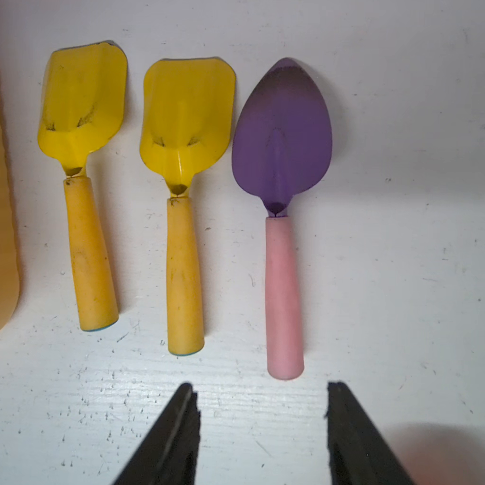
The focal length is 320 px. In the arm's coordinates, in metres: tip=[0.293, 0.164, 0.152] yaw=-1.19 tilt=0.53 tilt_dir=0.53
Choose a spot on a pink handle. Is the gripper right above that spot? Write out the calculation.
Pink handle: pixel (281, 285)
Spot straight below the gripper: (275, 309)
Offset right in the picture ≈ 0.003 m
Offset up in the picture ≈ 0.016 m
Picture right, in the arm's axes = (cos(yaw), sin(yaw)) = (cos(-1.19), sin(-1.19)) = (0.372, -0.928)
Picture up, in the arm's axes = (-sin(yaw), cos(yaw)) = (0.928, 0.372)
Move = offset right * picture right + offset up * picture up = 0.003 * (0.372, -0.928) + 0.016 * (0.928, 0.372) = (0.016, 0.003) m
Target = tip + move = (0.293, 0.164) + (0.016, 0.003) = (0.309, 0.167) m
Length of the move = sqrt(0.016^2 + 0.003^2) = 0.016 m
Lined up (within 0.02 m)? 0.016 < 0.02, so yes
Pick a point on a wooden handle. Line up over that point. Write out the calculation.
Wooden handle: pixel (94, 289)
Spot straight below the gripper: (275, 309)
Offset right in the picture ≈ -0.126 m
Offset up in the picture ≈ 0.011 m
Picture right, in the arm's axes = (cos(yaw), sin(yaw)) = (cos(-1.19), sin(-1.19)) = (0.372, -0.928)
Picture up, in the arm's axes = (-sin(yaw), cos(yaw)) = (0.928, 0.372)
Move = offset right * picture right + offset up * picture up = -0.126 * (0.372, -0.928) + 0.011 * (0.928, 0.372) = (-0.037, 0.121) m
Target = tip + move = (0.293, 0.164) + (-0.037, 0.121) = (0.256, 0.285) m
Length of the move = sqrt((-0.037)^2 + 0.121^2) = 0.127 m
Lined up before the move (within 0.02 m)? 0.127 >= 0.02, so no
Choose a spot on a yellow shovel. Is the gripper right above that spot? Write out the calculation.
Yellow shovel: pixel (189, 89)
Spot straight below the gripper: (275, 309)
Offset right in the picture ≈ -0.064 m
Offset up in the picture ≈ 0.144 m
Picture right, in the arm's axes = (cos(yaw), sin(yaw)) = (cos(-1.19), sin(-1.19)) = (0.372, -0.928)
Picture up, in the arm's axes = (-sin(yaw), cos(yaw)) = (0.928, 0.372)
Move = offset right * picture right + offset up * picture up = -0.064 * (0.372, -0.928) + 0.144 * (0.928, 0.372) = (0.110, 0.113) m
Target = tip + move = (0.293, 0.164) + (0.110, 0.113) = (0.403, 0.277) m
Length of the move = sqrt(0.110^2 + 0.113^2) = 0.158 m
Lined up (within 0.02 m)? 0.158 >= 0.02, so no
